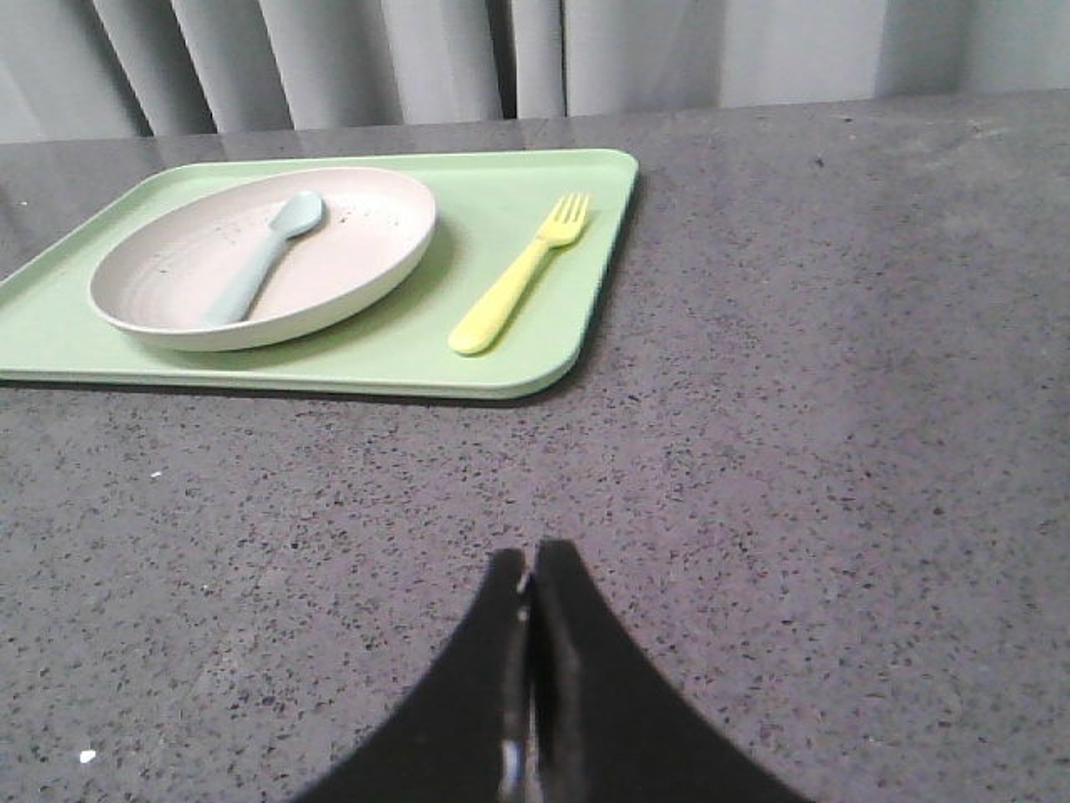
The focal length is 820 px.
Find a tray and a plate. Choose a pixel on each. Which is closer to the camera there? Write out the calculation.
Tray: pixel (495, 196), depth ~ 54.6 cm
Plate: pixel (154, 288), depth ~ 48.6 cm
Depths: 48.6 < 54.6
Closer: plate
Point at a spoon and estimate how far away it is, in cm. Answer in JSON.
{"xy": [298, 216], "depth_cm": 53.0}
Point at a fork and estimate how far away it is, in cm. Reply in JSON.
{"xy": [480, 327], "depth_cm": 40.6}
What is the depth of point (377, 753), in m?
0.067
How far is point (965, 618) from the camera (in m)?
0.252
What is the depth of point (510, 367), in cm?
38.5
